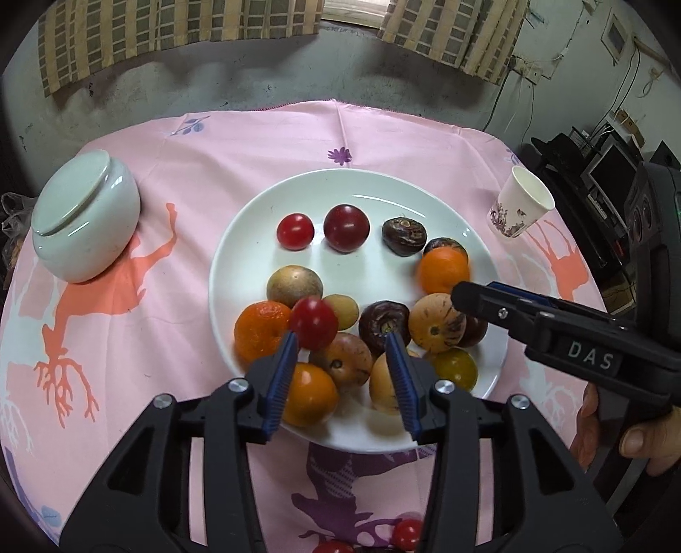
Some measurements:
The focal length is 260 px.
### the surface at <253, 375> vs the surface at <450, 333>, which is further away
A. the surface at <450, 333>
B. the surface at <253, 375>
A

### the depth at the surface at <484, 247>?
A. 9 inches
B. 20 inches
A

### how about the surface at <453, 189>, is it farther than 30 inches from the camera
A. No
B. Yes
A

